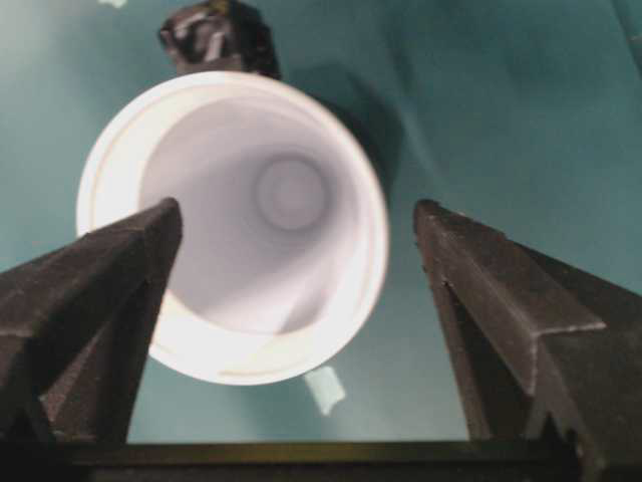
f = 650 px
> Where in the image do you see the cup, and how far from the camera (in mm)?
column 236, row 226, 221 mm
